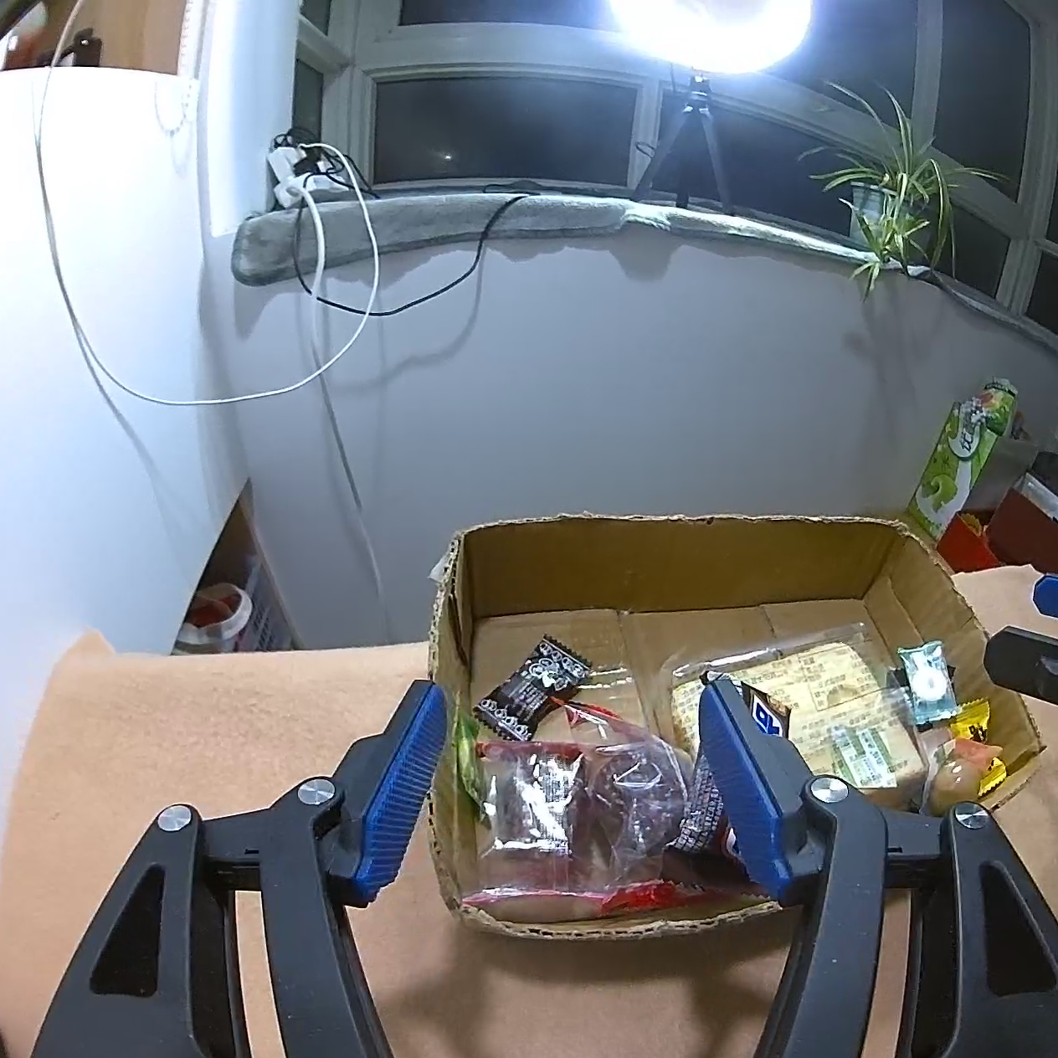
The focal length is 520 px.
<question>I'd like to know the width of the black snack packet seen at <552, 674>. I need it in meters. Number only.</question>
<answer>0.023</answer>
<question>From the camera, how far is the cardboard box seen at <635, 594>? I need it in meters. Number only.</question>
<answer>0.266</answer>
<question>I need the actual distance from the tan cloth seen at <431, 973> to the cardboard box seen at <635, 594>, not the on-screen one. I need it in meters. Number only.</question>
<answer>0.203</answer>
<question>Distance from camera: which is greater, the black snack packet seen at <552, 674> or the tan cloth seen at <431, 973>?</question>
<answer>black snack packet</answer>
